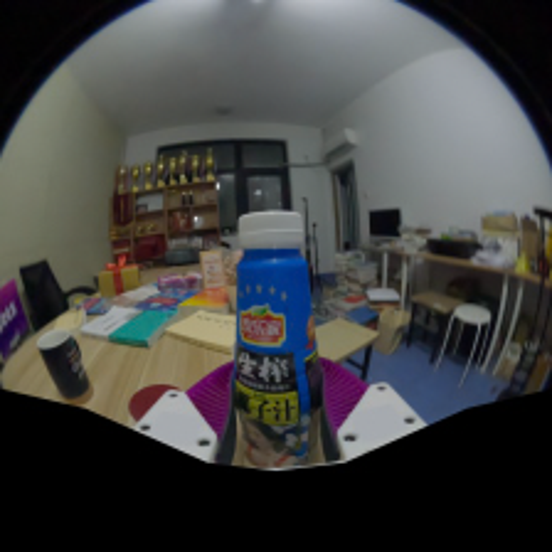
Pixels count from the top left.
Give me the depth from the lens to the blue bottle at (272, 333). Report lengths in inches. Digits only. 3.8
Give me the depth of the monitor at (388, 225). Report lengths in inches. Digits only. 94.0
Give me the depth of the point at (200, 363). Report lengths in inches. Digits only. 12.8
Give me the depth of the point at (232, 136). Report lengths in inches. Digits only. 120.0
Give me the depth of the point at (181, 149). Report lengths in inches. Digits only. 111.5
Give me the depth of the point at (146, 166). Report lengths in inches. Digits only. 101.5
